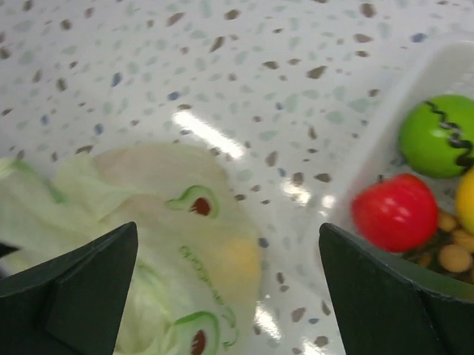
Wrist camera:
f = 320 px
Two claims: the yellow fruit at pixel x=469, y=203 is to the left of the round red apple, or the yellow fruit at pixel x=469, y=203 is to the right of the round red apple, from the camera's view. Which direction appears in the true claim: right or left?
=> right
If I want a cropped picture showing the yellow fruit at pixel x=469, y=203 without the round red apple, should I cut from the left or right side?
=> left
